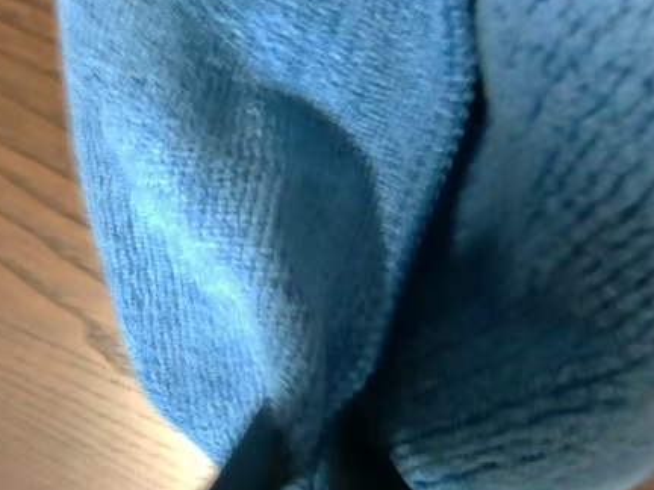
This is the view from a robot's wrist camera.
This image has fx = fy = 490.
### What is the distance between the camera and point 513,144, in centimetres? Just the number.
9

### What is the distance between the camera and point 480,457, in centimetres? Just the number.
8

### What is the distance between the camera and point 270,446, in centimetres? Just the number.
7

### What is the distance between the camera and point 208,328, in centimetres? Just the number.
11

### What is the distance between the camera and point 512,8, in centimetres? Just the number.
9

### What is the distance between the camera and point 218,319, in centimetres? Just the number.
11

